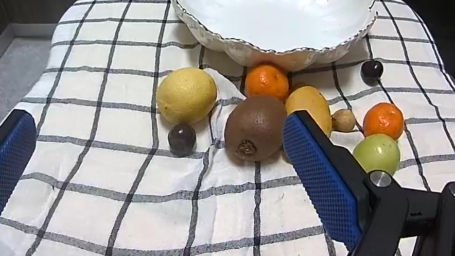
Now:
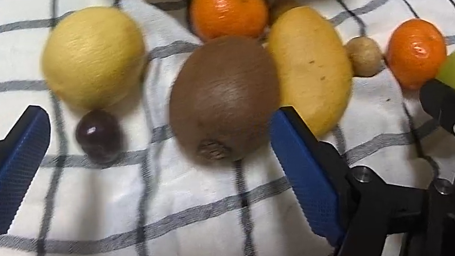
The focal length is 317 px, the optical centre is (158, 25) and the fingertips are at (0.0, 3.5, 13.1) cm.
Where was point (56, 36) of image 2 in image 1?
[171, 77]
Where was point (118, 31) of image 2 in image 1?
[206, 81]
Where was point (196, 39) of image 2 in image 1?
[244, 97]
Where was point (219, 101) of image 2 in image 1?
[255, 121]
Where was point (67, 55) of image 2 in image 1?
[177, 88]
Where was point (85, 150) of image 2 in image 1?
[172, 145]
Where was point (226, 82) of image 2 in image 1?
[259, 113]
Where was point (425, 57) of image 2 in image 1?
[386, 125]
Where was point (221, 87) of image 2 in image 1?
[257, 115]
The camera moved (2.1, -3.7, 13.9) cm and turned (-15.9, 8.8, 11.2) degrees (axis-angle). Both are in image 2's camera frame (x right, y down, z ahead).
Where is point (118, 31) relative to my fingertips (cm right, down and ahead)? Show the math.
Match in image 1: (206, 81)
Lens distortion: too large to triangulate
Estimated depth ~ 16.0 cm
Right of the camera = (x - centre x) * depth / focal length = (118 - 158) * 16.0 / 317 = -2.0 cm
Down from the camera = (y - centre y) * depth / focal length = (31 - 25) * 16.0 / 317 = 0.3 cm
From the fingertips = (right, down, depth) - fingertips = (-2.0, 0.3, 16.0) - (0.0, 3.5, 13.1) = (-2.0, -3.2, 2.9) cm
Between the fingers? no
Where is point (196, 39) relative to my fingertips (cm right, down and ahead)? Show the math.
Match in image 1: (244, 97)
Lens distortion: too large to triangulate
Estimated depth ~ 19.4 cm
Right of the camera = (x - centre x) * depth / focal length = (196 - 158) * 19.4 / 317 = 2.3 cm
Down from the camera = (y - centre y) * depth / focal length = (39 - 25) * 19.4 / 317 = 0.9 cm
From the fingertips = (right, down, depth) - fingertips = (2.3, 0.9, 19.4) - (0.0, 3.5, 13.1) = (2.3, -2.6, 6.3) cm
Between the fingers? no
